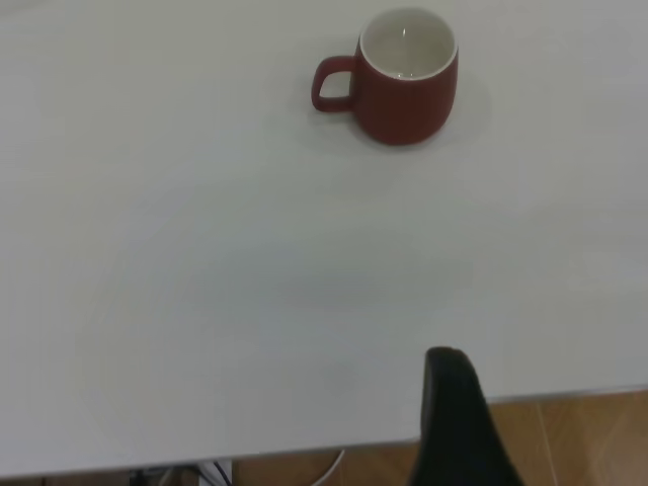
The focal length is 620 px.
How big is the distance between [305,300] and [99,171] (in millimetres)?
218

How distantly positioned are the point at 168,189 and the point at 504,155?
0.30 metres

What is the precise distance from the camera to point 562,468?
1.39 meters

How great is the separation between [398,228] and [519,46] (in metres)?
0.23

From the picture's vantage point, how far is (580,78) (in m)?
0.58

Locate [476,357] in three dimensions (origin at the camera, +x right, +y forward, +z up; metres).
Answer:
(0.111, 0.474, -0.082)

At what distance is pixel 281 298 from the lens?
494 millimetres

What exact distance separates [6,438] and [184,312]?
5.97 inches

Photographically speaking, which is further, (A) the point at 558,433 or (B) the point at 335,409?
(A) the point at 558,433

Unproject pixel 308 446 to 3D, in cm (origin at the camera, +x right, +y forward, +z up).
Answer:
(-1.6, 44.7, -14.1)

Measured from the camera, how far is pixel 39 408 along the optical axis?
458 millimetres

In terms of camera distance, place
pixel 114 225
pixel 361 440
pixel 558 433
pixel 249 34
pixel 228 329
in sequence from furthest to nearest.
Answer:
pixel 558 433
pixel 249 34
pixel 114 225
pixel 228 329
pixel 361 440

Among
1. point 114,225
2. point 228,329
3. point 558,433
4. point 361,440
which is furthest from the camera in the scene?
point 558,433

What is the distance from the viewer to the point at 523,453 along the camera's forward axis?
1.40m

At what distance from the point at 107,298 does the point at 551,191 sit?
0.38m

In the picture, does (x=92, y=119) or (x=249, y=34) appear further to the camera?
(x=249, y=34)

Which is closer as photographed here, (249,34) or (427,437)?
(427,437)

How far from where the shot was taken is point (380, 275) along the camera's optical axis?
503 millimetres

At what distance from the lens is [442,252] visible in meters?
0.51

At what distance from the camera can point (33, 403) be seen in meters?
0.46

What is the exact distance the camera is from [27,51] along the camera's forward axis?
23.77 inches

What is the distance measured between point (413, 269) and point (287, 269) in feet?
0.34

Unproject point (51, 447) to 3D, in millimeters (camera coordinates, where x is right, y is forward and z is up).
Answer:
(-200, 447, -141)
